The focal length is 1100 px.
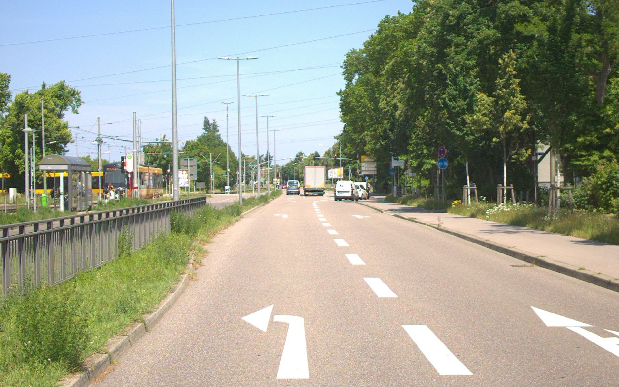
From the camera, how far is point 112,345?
950 centimetres

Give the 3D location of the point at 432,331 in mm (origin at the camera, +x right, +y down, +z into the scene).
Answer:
(1293, 1457, 11407)

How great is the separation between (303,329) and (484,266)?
10.1 metres

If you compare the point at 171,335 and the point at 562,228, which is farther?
the point at 562,228

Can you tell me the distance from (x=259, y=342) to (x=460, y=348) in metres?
1.90

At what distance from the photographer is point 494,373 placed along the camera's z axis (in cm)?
904

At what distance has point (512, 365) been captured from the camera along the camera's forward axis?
9.26 m

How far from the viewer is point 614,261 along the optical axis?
1994 centimetres

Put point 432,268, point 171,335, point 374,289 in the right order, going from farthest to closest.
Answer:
point 432,268, point 374,289, point 171,335

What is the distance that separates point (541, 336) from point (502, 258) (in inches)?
465

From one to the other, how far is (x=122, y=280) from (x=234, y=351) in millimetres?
5404

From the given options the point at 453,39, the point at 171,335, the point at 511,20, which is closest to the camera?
the point at 171,335

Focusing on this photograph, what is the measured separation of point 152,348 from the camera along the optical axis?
10324 mm

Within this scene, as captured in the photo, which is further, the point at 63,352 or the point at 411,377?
the point at 411,377

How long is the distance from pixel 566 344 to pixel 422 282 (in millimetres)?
6681

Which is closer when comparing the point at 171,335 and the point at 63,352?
the point at 63,352

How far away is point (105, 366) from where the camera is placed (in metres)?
8.64

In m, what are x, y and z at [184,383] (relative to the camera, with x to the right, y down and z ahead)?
(-0.96, 1.51, 8.64)

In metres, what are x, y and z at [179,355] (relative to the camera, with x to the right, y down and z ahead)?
(-1.14, 1.47, 9.87)

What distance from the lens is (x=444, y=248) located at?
26.3 m

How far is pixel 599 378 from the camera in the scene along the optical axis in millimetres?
8717

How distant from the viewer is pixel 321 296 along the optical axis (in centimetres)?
1484

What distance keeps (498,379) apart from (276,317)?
169 inches
